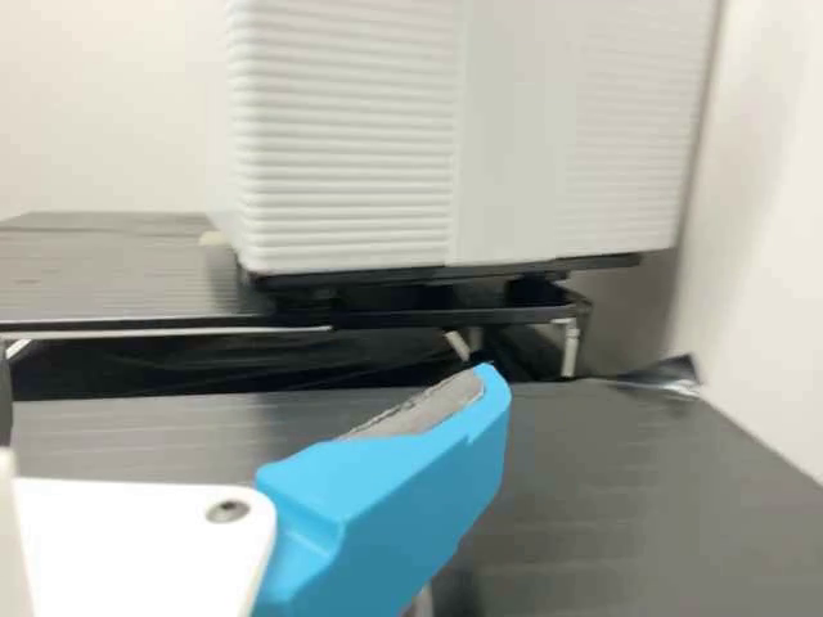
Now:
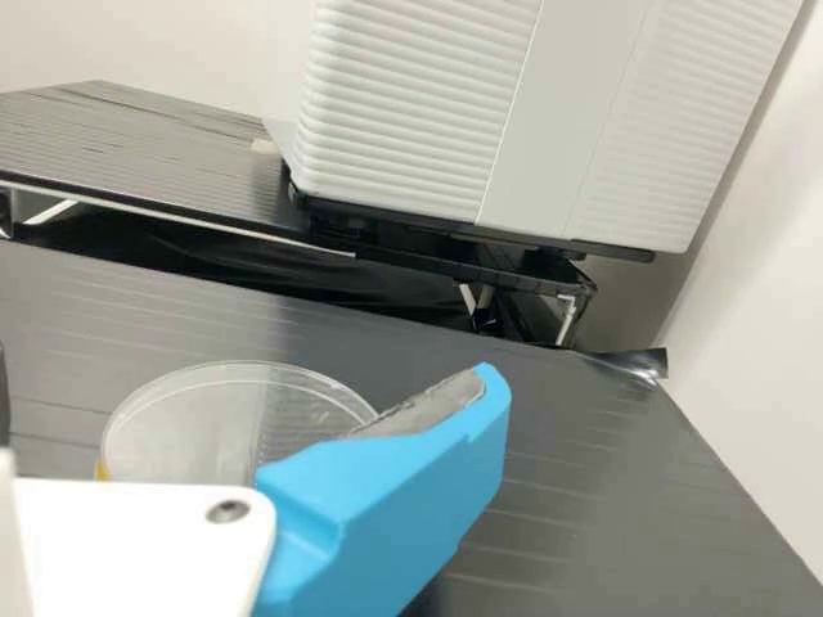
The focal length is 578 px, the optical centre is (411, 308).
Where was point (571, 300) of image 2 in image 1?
[568, 322]
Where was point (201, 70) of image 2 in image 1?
[138, 179]
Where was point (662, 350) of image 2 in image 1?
[688, 356]
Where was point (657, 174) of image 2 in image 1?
[623, 173]
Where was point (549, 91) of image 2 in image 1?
[493, 114]
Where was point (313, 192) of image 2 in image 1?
[266, 271]
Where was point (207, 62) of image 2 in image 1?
[143, 170]
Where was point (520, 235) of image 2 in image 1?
[498, 267]
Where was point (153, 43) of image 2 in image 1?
[84, 163]
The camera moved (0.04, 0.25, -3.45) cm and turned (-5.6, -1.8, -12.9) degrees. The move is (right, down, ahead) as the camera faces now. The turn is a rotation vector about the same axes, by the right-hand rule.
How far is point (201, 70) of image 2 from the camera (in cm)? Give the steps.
Same point in image 1: (138, 179)
Lens distortion: small
Without the rotation = (138, 179) rotated by (5.6, 1.8, 12.9) degrees = (194, 63)
Disparity in x = 194 - 201 = -7 px, too small to triangulate
Depth by eye ~ 99.1 cm
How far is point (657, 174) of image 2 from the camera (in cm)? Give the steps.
Same point in image 1: (623, 173)
Lens distortion: small
Without the rotation = (623, 173) rotated by (5.6, 1.8, 12.9) degrees = (681, 166)
Disparity in x = 681 - 657 = 24 px
Pixels from centre = 681 - 411 = 270 px
Depth = (focal length * move right - pixels from centre * move ahead) / disparity = (578 * 0.04 - 270 * (-3.45)) / 24 = (23.12 - (-931.5)) / 24 = 954.62 / 24 = 39.8 cm
